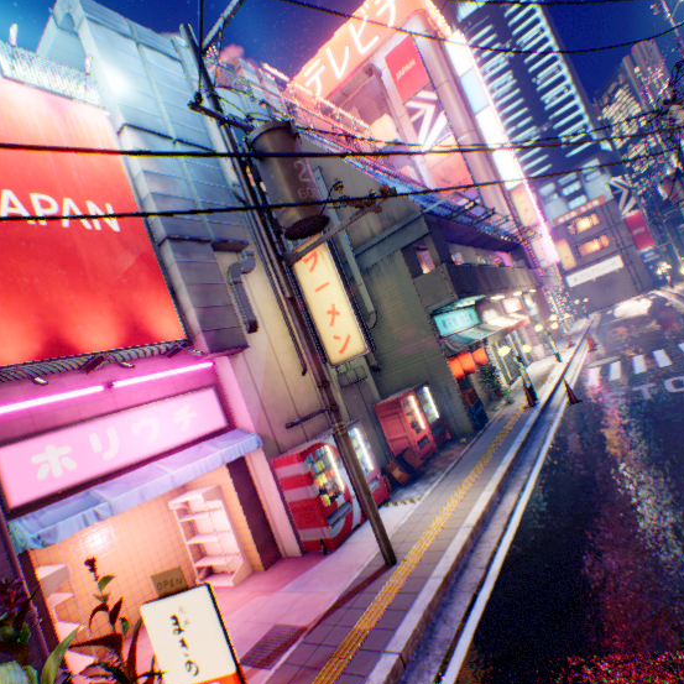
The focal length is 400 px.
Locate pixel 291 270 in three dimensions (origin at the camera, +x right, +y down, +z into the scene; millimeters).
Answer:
(-1418, -2016, 11359)

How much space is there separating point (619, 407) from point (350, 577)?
329 inches

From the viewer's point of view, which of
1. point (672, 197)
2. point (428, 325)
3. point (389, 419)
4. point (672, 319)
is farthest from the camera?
point (672, 197)

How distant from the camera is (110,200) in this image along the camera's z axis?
7706mm

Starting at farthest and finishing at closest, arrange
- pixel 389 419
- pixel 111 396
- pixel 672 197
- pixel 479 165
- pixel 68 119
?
pixel 479 165 > pixel 672 197 > pixel 389 419 > pixel 68 119 > pixel 111 396

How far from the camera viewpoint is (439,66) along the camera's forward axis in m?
32.5

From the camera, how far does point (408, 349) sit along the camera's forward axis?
13652 mm

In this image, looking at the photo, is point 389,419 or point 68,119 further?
point 389,419

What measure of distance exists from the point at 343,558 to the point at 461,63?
3844cm

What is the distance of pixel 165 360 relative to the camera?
26.8ft

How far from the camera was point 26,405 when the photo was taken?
618cm

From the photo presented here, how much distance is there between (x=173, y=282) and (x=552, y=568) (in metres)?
8.09

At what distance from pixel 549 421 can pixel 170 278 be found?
35.1 feet

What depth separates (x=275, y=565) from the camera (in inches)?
325

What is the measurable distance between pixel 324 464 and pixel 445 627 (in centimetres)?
434

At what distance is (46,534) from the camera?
5.33m

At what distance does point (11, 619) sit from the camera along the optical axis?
3.28m

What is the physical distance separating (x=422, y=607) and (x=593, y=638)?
1.95 metres

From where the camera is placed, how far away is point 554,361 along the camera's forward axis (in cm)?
2043

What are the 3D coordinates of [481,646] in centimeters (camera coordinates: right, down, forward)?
(156, 339, 424)

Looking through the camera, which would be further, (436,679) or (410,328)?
(410,328)

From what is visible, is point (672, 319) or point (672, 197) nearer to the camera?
point (672, 319)

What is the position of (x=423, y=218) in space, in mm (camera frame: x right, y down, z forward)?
(2636, -3939, 12718)
